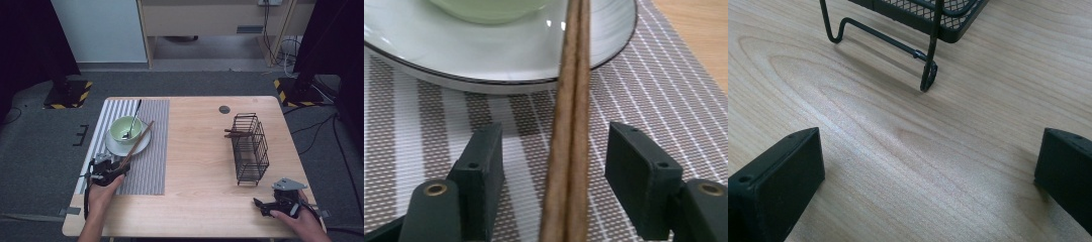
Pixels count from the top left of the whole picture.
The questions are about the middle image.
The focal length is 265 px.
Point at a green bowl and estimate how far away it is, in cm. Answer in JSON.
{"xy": [483, 1], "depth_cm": 13.0}
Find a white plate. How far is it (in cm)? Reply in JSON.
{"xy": [471, 62], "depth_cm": 14.1}
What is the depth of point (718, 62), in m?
0.20
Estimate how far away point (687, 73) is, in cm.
18.7
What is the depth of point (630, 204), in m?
0.08
